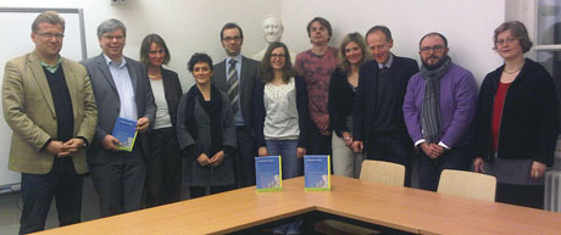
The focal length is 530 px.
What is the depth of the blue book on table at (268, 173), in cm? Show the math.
Endpoints: (268, 155), (268, 191)
Real size ≈ 21.4 cm
Size in pixels = 191 − 155 = 36 px
Depth = focal length × real size / size in pixels = 530 × 21.4 / 36 = 315.1 cm
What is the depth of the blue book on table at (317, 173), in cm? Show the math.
Endpoints: (317, 155), (317, 190)
Real size ≈ 21.5 cm
Size in pixels = 190 − 155 = 35 px
Depth = focal length × real size / size in pixels = 530 × 21.5 / 35 = 325.6 cm
